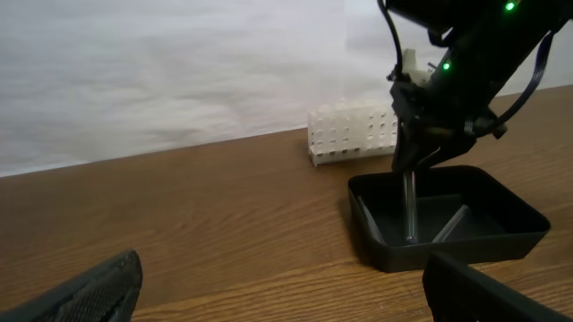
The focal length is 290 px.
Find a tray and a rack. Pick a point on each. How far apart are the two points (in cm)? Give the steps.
Tray: at (501, 241), depth ≈ 28.9 cm
Rack: at (353, 134), depth ≈ 49.2 cm
Difference across the image ≈ 16.1 cm
Depth difference = 49.2 - 28.9 = 20.3 cm
Distance = √(difference across the image² + depth difference²) = √(16.1² + 20.3²) = 25.9 cm
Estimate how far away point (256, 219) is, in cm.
39.8
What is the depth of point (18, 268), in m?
0.350
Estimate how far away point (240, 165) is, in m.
0.537
